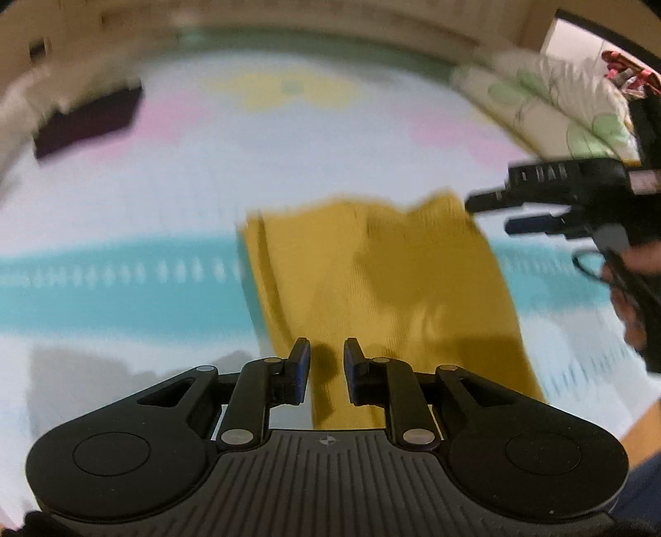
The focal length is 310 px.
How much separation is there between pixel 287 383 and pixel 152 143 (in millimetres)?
399

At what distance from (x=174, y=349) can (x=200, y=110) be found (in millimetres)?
407

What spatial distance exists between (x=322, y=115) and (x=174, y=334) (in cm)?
41.4

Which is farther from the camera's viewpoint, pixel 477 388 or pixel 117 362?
pixel 117 362

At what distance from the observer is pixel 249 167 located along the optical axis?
0.330m

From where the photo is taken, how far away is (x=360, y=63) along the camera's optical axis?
727 mm

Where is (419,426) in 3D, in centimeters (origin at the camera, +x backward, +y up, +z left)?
(-6.6, -3.4, -2.2)

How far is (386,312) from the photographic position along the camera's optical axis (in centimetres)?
22.4

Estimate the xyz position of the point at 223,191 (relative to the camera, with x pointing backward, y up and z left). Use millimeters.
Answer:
(-296, 93, 108)

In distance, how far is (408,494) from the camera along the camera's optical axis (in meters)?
0.046

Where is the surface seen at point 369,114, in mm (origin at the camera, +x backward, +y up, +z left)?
(-489, 299, -73)

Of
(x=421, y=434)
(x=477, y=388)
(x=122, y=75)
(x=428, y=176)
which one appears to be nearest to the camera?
(x=421, y=434)

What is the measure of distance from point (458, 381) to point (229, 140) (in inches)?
15.41

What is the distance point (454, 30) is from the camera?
0.829m

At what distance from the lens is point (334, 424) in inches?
6.84

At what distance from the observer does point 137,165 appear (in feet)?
1.012

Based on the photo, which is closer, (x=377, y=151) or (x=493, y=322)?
(x=493, y=322)

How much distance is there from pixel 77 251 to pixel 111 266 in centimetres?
5.2

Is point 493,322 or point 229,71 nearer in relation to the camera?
point 493,322

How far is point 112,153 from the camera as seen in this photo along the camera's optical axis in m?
0.321

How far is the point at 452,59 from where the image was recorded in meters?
0.935

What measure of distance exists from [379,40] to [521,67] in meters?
0.569

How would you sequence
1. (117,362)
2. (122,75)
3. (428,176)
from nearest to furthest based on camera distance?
(117,362)
(428,176)
(122,75)
